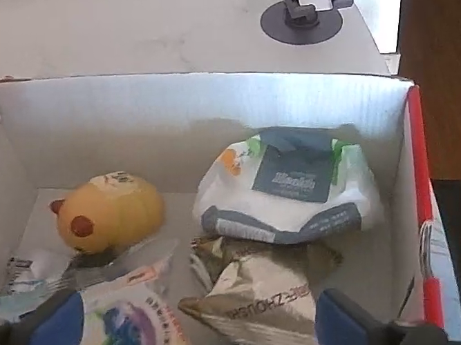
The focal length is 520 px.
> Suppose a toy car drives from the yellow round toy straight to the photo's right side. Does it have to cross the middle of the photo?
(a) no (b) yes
b
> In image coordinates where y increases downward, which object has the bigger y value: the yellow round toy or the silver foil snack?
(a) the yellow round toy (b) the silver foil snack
b
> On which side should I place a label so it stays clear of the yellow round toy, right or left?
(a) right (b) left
a
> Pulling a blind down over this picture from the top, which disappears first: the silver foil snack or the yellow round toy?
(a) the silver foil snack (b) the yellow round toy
b
